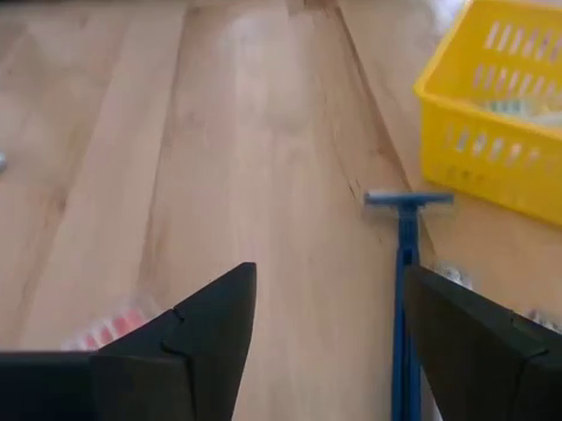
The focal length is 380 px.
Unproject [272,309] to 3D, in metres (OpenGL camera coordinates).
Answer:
(-0.004, -0.043, -0.164)

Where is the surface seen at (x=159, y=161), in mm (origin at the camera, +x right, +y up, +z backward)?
(-71, 29, -229)

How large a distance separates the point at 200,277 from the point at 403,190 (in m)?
0.113

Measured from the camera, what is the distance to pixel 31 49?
328 millimetres

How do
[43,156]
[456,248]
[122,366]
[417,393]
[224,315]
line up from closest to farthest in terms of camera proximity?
[122,366]
[224,315]
[417,393]
[456,248]
[43,156]

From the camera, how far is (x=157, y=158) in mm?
230

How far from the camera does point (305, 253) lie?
18.0cm

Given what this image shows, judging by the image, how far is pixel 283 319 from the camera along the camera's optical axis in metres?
0.161

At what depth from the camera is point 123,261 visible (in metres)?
0.186

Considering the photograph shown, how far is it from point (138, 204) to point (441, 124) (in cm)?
15.8

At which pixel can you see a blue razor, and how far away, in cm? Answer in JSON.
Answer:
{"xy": [408, 236], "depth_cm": 17.6}

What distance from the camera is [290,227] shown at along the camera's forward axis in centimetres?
19.1

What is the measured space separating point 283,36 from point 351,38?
0.183 feet

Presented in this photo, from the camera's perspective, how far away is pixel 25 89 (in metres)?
0.289

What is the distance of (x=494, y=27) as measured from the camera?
214 millimetres

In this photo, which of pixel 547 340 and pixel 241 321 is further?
pixel 241 321

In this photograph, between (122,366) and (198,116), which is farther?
(198,116)

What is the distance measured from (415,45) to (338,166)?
0.490ft
